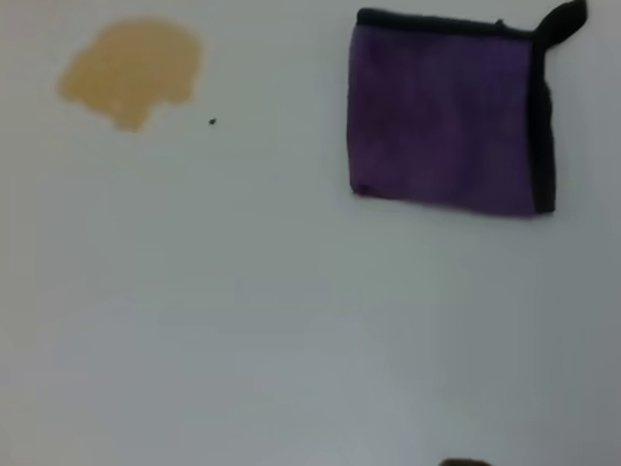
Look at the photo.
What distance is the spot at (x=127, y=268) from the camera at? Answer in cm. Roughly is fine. 49 centimeters
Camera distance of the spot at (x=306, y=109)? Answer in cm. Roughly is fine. 53 centimeters
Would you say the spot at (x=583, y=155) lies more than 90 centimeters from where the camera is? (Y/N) N
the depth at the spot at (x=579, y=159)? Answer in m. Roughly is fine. 0.50 meters
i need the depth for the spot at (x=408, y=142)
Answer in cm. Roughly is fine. 50 centimeters
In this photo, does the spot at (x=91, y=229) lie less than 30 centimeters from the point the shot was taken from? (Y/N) N
